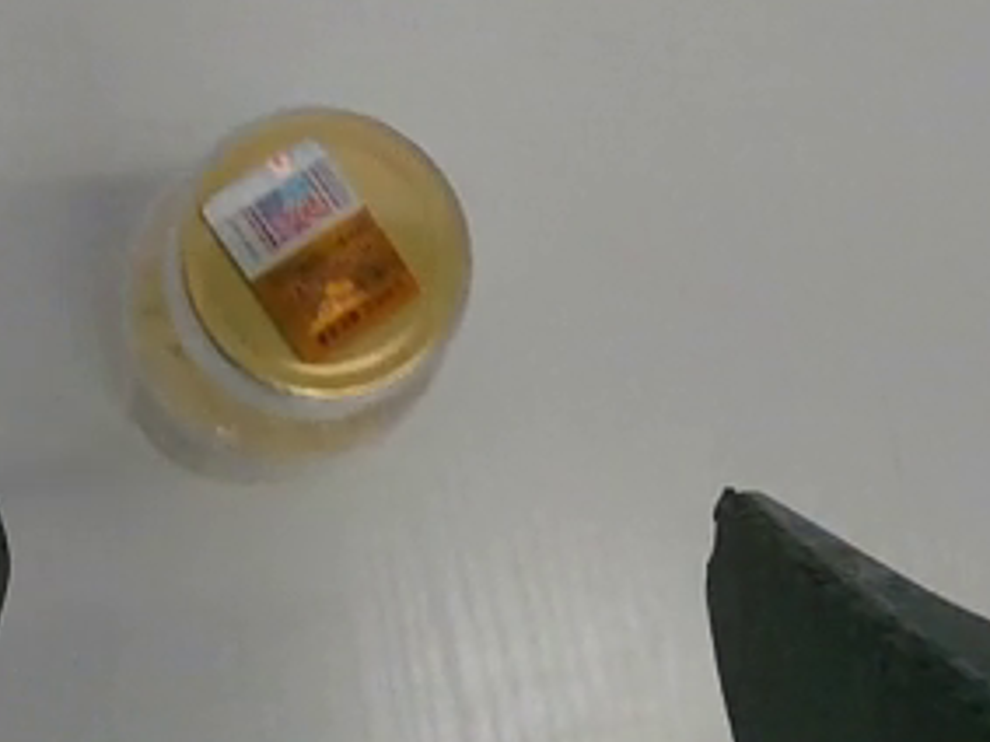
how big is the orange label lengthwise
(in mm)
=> 18 millimeters
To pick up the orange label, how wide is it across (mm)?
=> 13 millimeters
